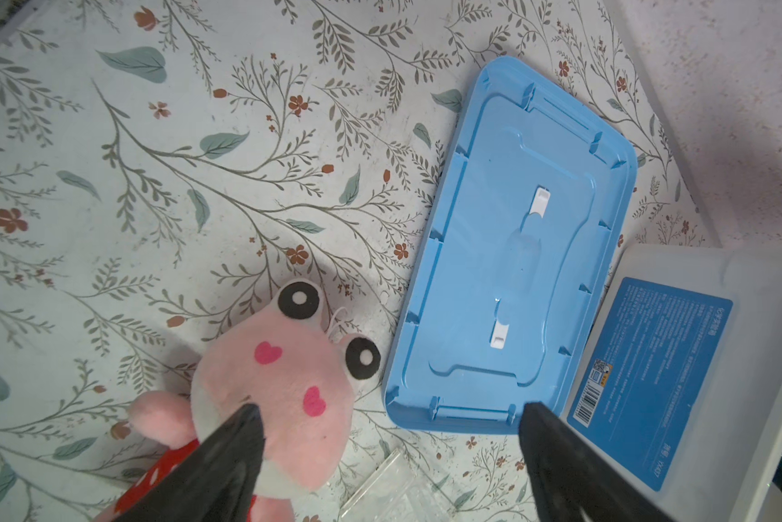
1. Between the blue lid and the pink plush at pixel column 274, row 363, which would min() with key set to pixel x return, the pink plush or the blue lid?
The pink plush.
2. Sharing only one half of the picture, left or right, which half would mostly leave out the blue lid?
Left.
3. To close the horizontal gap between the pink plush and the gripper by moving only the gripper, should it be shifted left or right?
Left.
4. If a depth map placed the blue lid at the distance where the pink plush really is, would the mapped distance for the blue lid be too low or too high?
Too low.
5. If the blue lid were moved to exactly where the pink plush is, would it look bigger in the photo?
Yes.
